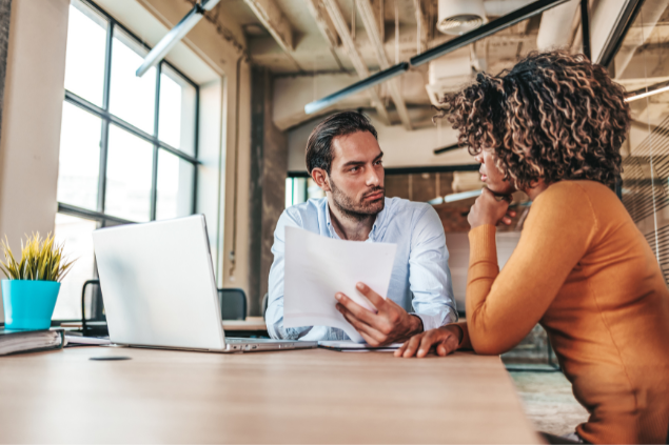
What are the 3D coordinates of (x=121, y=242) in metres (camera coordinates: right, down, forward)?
(-0.54, 0.05, 1.31)

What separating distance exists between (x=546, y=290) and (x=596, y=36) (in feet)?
12.3

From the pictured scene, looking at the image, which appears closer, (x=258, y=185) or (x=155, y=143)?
(x=155, y=143)

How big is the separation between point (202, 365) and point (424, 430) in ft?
1.94

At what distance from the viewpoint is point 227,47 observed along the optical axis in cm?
634

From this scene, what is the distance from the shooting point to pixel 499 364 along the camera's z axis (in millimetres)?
1001

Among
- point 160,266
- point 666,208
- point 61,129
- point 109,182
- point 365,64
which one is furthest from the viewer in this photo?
point 365,64

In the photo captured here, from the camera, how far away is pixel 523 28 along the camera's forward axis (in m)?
5.74

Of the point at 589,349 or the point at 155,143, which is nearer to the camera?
the point at 589,349

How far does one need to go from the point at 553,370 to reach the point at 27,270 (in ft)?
19.4

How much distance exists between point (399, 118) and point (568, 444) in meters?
7.37

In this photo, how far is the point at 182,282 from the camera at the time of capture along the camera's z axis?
1.16 m

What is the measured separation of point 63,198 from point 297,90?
398 cm

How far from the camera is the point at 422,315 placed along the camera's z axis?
58.0 inches

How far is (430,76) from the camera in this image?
19.7 feet

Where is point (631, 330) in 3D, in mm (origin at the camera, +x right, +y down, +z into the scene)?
(584, 213, 1018)

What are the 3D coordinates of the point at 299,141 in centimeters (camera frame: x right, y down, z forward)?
(-54, -125, 800)

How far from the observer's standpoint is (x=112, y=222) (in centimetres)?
470

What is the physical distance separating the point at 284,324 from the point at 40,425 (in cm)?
56

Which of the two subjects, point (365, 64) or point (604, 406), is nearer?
point (604, 406)

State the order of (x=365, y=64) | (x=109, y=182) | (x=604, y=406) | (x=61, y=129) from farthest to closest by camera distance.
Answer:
(x=365, y=64), (x=109, y=182), (x=61, y=129), (x=604, y=406)

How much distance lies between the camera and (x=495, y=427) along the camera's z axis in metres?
0.55

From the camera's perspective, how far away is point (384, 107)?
7.33m
